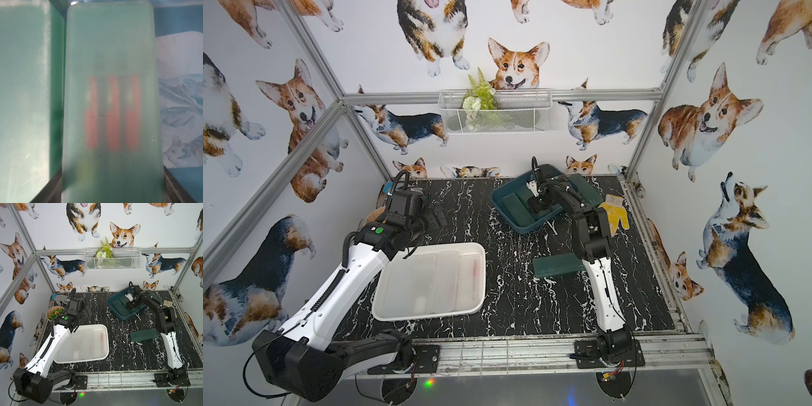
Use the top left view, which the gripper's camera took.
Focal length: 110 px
What's the depth to the green pencil case at (112, 52)? Answer in a sentence. -> The camera is 83 millimeters from the green pencil case at (112, 52).
Which sits further from the lens, the spot at pixel (86, 166) or the spot at pixel (33, 145)? Tell me briefly. -> The spot at pixel (33, 145), I'd say.
Where along the depth axis is the spot at pixel (71, 28), counting from the camera? Tell me briefly. -> Somewhere near 87 millimeters.
Work out how far the spot at pixel (36, 71) is from the camera's viewpoint. Answer in a sentence. -> The depth is 96 millimeters.
distance camera the spot at pixel (66, 47)
Tell me briefly. -> Estimated at 86 millimeters.
In this picture, how far from the camera is the spot at pixel (8, 19)? Tell me briefly. -> About 101 millimeters.
Estimate depth: the spot at pixel (173, 145). Answer in a sentence. -> That's 111 millimeters.
